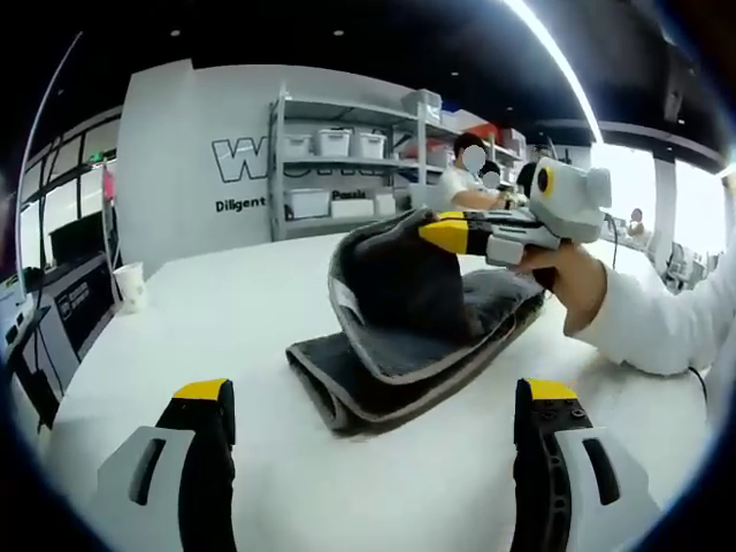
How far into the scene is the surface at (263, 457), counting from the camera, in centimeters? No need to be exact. 12 centimeters
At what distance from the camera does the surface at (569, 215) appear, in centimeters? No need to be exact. 15 centimeters
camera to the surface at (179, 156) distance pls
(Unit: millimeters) 1602 millimeters
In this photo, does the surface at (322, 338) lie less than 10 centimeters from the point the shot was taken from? No
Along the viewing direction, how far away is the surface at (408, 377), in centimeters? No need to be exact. 16 centimeters
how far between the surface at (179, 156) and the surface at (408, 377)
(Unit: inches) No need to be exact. 106 inches
